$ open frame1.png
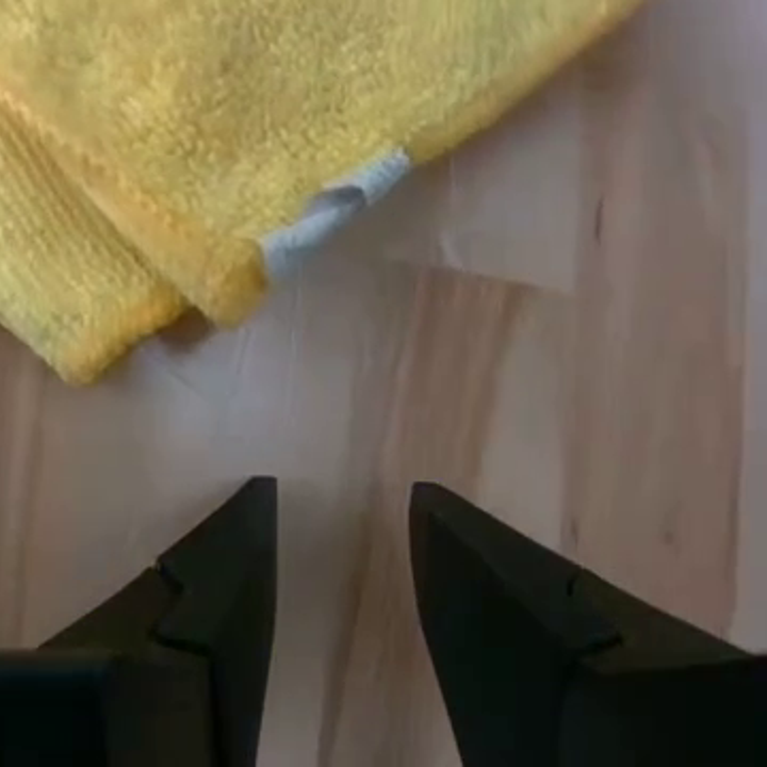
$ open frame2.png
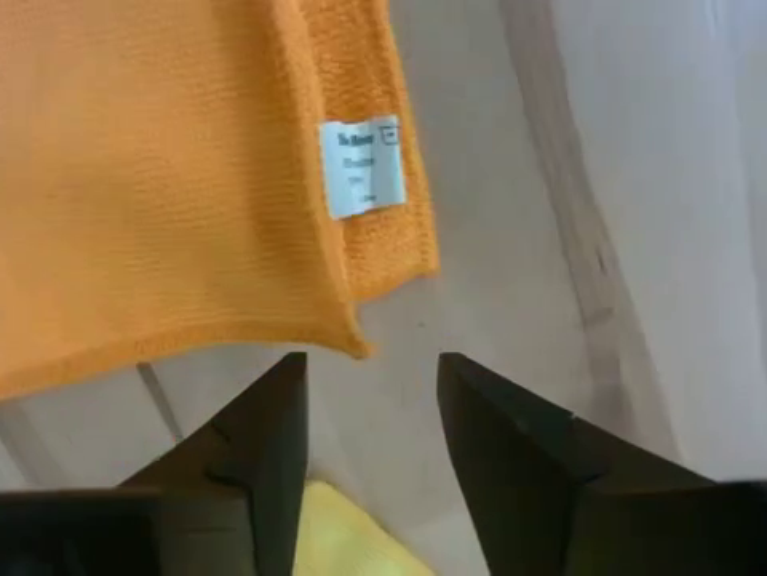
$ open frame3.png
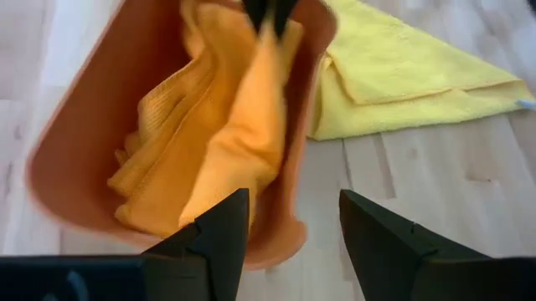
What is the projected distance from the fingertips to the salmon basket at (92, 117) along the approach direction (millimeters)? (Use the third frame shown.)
71 mm
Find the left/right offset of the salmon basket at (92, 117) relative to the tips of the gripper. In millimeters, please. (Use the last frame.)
123 mm left
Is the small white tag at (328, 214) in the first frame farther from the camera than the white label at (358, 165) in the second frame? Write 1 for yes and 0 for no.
0
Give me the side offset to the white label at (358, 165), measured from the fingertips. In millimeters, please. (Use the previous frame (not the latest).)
6 mm left
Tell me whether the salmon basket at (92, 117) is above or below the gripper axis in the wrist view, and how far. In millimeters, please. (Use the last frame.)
18 mm up
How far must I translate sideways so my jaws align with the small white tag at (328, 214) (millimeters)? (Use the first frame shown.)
3 mm left
